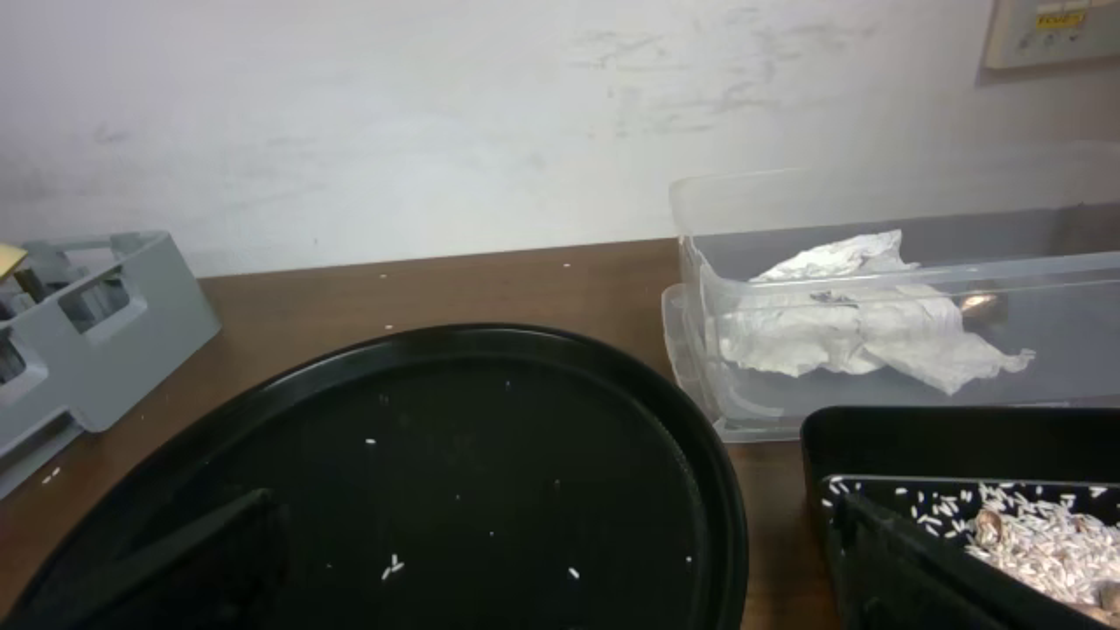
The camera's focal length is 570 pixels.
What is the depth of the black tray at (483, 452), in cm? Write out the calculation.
Physical size ≈ 35.9 cm
Edge pixels: (129, 475), (734, 478)
Apparent size = √((734 − 129)² + (478 − 475)²) = 605 px
Depth = focal length × physical size / apparent size = 570 × 35.9 / 605 = 33.8 cm
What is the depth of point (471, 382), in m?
0.420
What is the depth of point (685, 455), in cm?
32.9
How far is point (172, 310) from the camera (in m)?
0.500
